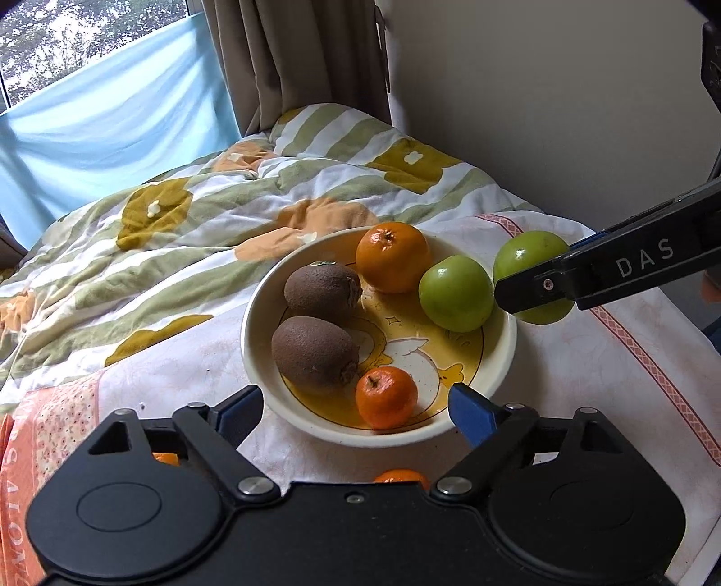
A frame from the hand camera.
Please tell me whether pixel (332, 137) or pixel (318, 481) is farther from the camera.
Pixel (332, 137).
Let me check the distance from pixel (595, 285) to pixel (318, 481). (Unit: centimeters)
18 cm.
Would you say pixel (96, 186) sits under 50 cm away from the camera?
No.
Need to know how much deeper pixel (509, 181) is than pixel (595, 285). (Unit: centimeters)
77 cm.
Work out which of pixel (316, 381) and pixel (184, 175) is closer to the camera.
Pixel (316, 381).
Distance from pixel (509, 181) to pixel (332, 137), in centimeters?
53 cm.
